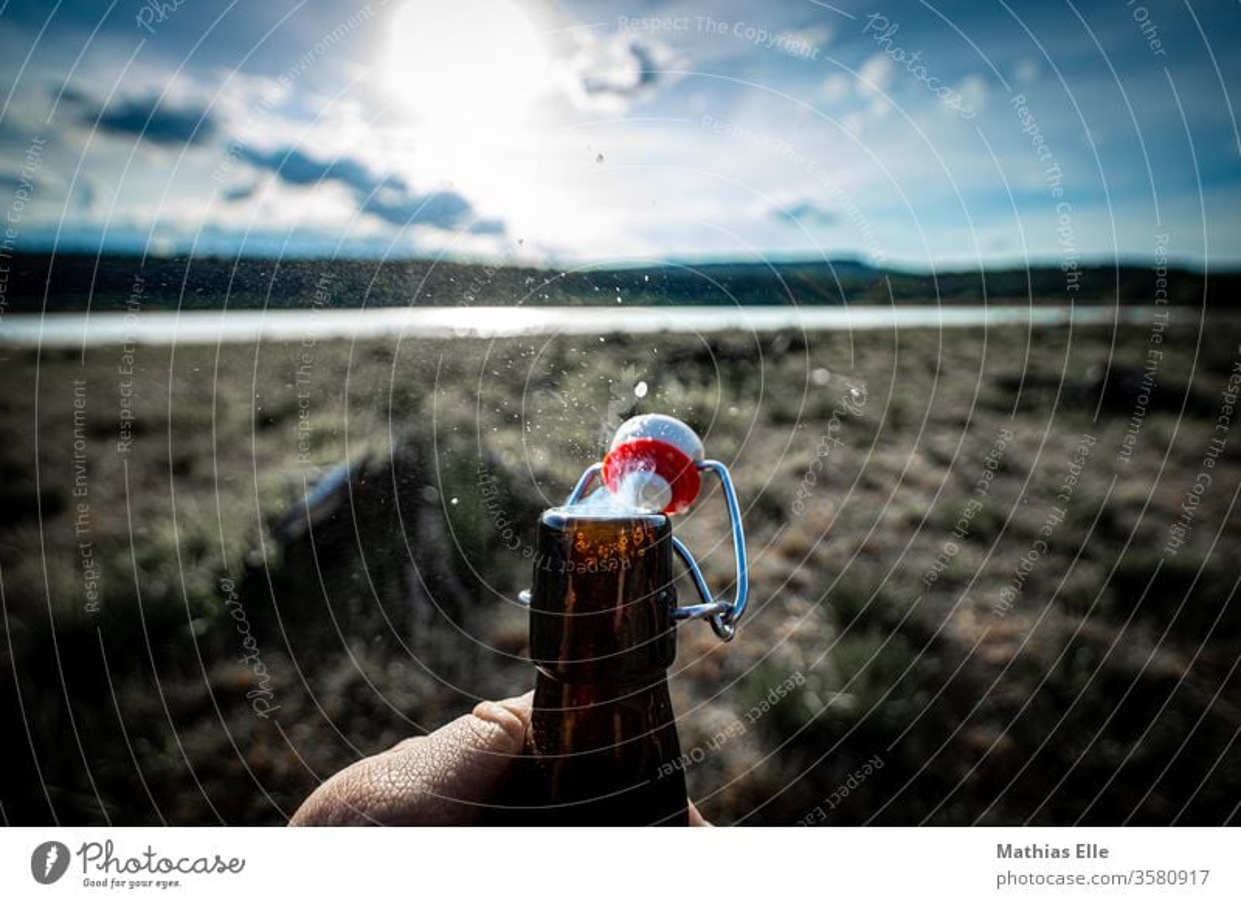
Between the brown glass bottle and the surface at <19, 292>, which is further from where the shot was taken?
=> surface at <19, 292>
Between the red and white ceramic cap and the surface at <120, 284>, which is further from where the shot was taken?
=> surface at <120, 284>
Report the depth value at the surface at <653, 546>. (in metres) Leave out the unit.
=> 0.232
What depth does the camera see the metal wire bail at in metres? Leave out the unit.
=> 0.254
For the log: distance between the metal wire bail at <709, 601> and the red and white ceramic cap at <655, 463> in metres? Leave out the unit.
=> 0.045
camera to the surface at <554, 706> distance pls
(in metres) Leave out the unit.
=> 0.248
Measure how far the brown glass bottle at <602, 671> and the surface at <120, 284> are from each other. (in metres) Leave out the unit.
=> 0.208
